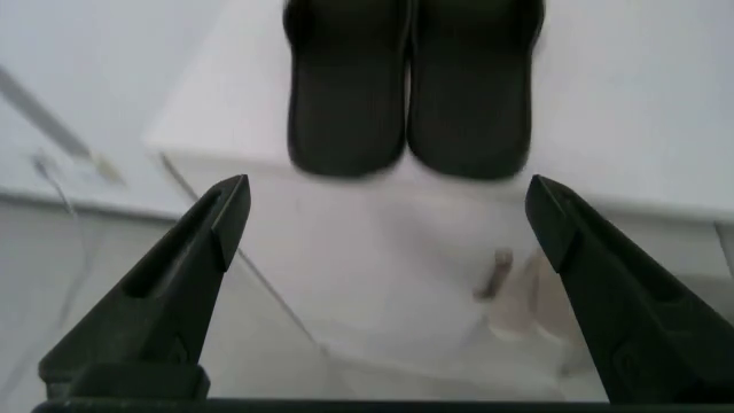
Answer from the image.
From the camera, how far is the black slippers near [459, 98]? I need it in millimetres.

246mm

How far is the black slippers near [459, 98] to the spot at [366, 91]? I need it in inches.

2.4in

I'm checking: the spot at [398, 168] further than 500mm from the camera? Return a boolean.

false

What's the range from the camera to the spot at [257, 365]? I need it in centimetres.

100.0cm

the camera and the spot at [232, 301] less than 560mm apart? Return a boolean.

false

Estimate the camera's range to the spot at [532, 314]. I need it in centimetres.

42.6cm

